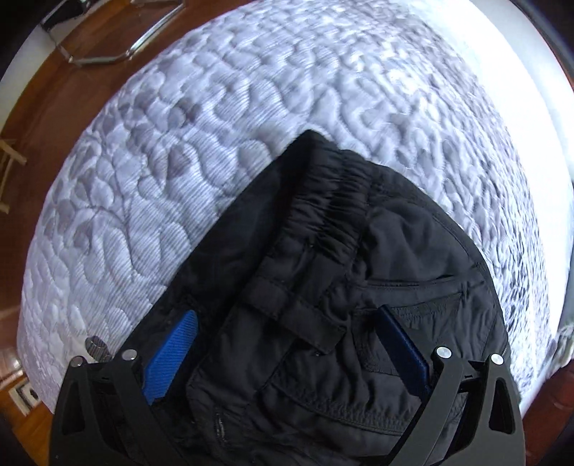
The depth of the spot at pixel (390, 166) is twenty centimetres.
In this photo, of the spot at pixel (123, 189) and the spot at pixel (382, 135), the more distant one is the spot at pixel (382, 135).
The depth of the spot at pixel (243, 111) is eighteen centimetres.
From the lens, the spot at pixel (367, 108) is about twenty centimetres away.
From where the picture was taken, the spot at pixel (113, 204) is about seventeen centimetres away.
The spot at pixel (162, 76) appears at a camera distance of seventeen centimetres.
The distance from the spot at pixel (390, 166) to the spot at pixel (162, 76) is twenty-eight centimetres.
